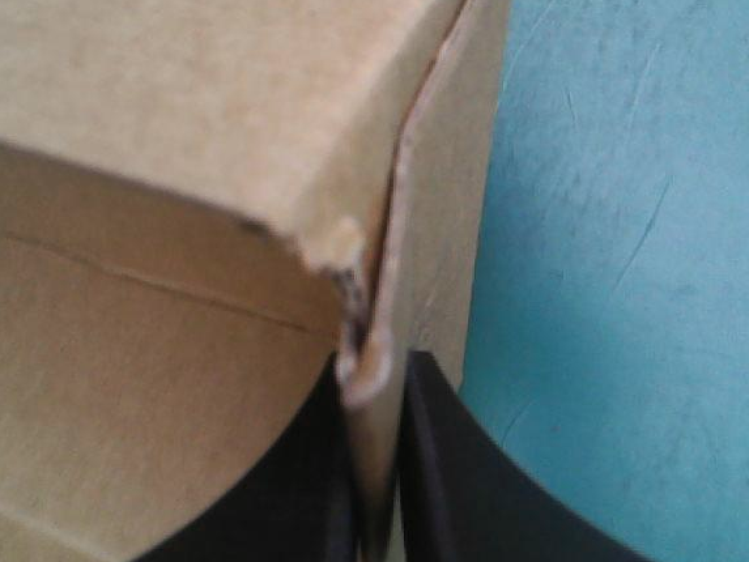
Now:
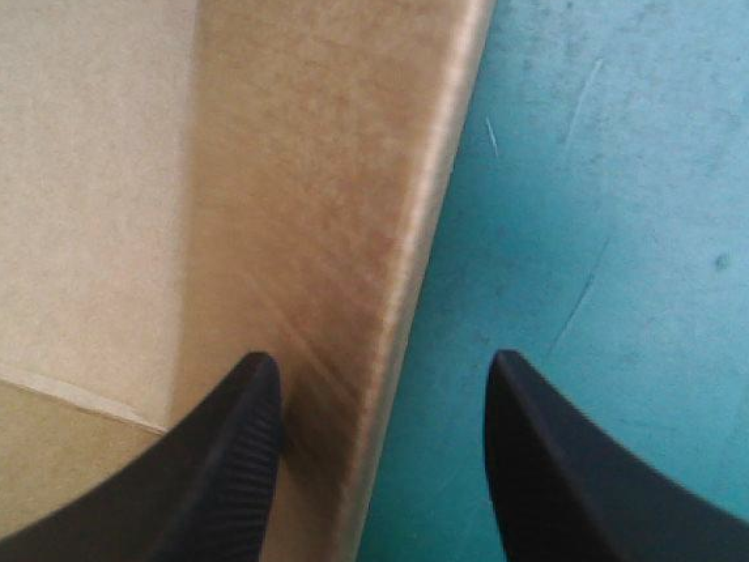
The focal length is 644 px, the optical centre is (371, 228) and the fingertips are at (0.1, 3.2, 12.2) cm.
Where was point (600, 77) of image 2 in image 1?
[659, 56]
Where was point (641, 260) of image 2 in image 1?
[694, 204]
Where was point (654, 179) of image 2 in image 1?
[703, 137]
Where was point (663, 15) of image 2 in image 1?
[707, 8]
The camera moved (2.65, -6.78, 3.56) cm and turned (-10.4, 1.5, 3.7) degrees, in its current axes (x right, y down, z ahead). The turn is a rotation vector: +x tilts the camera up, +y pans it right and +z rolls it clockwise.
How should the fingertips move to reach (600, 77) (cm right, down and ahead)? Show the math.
Same point in image 1: (659, 56)
Lens distortion: small
Without the rotation = (659, 56) rotated by (10.4, -1.5, -3.7) degrees = (642, -94)
Parallax in y = -94 - 77 = -171 px
Pixels from centre = -94 - 228 = -322 px
Depth = (focal length × move down - pixels from centre × move ahead) / parallax = (644 × (-6.78) - (-322) × 3.56) / (-171) = (-4366.32 - (-1146.32)) / (-171) = -3220 / (-171) = 18.8 cm
Right of the camera = (x - centre x) × depth / focal length = (600 - 371) × 18.8 / 644 = 6.7 cm
Down from the camera = (y - centre y) × depth / focal length = (77 - 228) × 18.8 / 644 = -4.4 cm
Offset = (right, down, depth) - fingertips = (6.7, -4.4, 18.8) - (0.1, 3.2, 12.2) = (6.6, -7.6, 6.6) cm
Between the fingers? no
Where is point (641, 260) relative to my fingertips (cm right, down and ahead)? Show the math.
Same point in image 1: (694, 204)
Lens distortion: small
Without the rotation = (694, 204) rotated by (10.4, -1.5, -3.7) degrees = (675, 65)
Parallax in y = 65 - 260 = -195 px
Pixels from centre = 65 - 228 = -163 px
Depth = (focal length × move down - pixels from centre × move ahead) / parallax = (644 × (-6.78) - (-163) × 3.56) / (-195) = (-4366.32 - (-580.28)) / (-195) = -3786.04 / (-195) = 19.4 cm
Right of the camera = (x - centre x) × depth / focal length = (641 - 371) × 19.4 / 644 = 8.1 cm
Down from the camera = (y - centre y) × depth / focal length = (260 - 228) × 19.4 / 644 = 1.0 cm
Offset = (right, down, depth) - fingertips = (8.1, 1.0, 19.4) - (0.1, 3.2, 12.2) = (8.0, -2.2, 7.2) cm
Between the fingers? no
